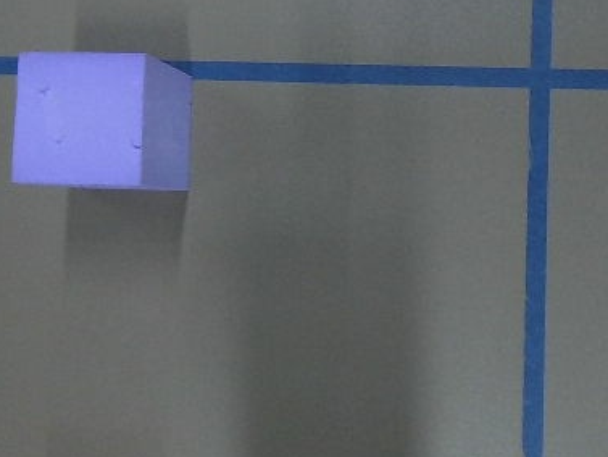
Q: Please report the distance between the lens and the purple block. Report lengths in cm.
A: 33.6 cm
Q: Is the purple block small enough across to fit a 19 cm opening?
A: yes
